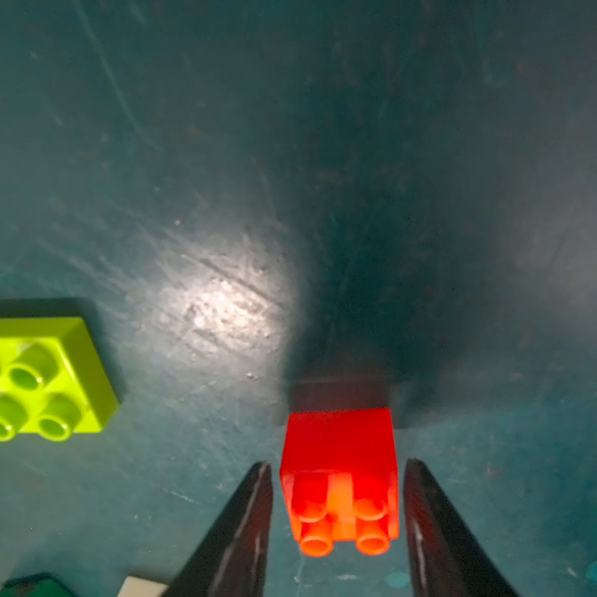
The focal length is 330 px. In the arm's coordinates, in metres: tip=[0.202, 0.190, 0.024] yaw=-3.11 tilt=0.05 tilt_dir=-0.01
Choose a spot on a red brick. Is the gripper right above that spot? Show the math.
Red brick: pixel (339, 439)
Where the gripper would land: (329, 485)
Offset right in the picture ≈ 0.002 m
Offset up in the picture ≈ 0.012 m
Picture right, in the arm's axes = (cos(yaw), sin(yaw)) = (cos(-3.11), sin(-3.11)) = (-1.000, -0.032)
Picture up, in the arm's axes = (-sin(yaw), cos(yaw)) = (0.032, -1.000)
Move = offset right * picture right + offset up * picture up = 0.002 * (-1.000, -0.032) + 0.012 * (0.032, -1.000) = (-0.002, -0.012) m
New position = tip + move = (0.202, 0.190) + (-0.002, -0.012) = (0.200, 0.178) m
Distance to move = sqrt((-0.002)^2 + (-0.012)^2) = 0.012 m
Lined up (within 0.02 m)? 0.012 < 0.02, so yes
